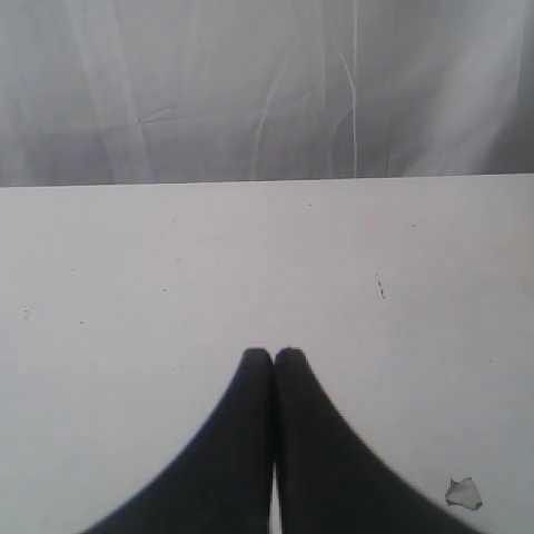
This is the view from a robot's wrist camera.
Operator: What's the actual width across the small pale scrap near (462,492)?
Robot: Just about 2.0 centimetres.
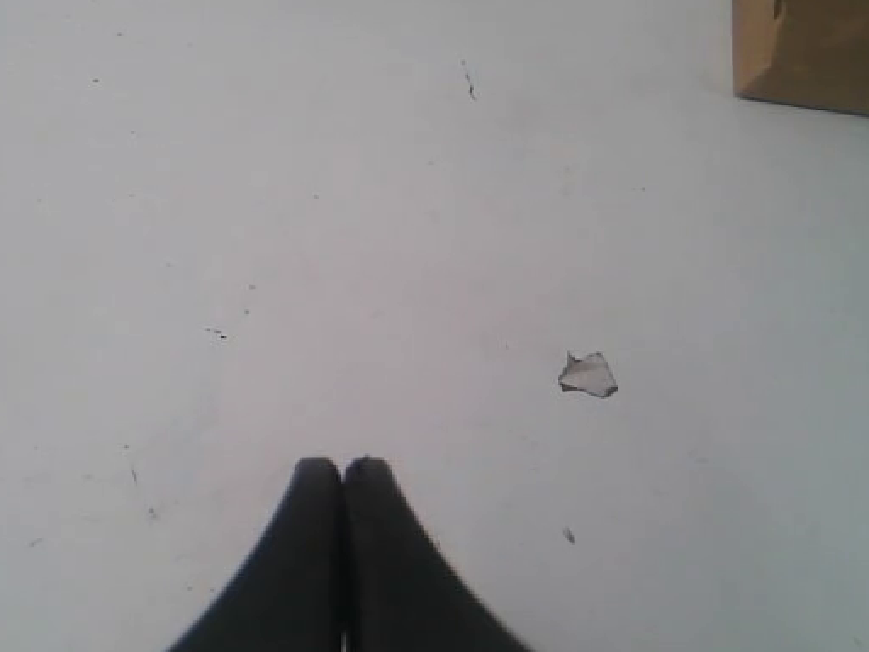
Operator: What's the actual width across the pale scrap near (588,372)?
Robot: Just about 1.9 centimetres.
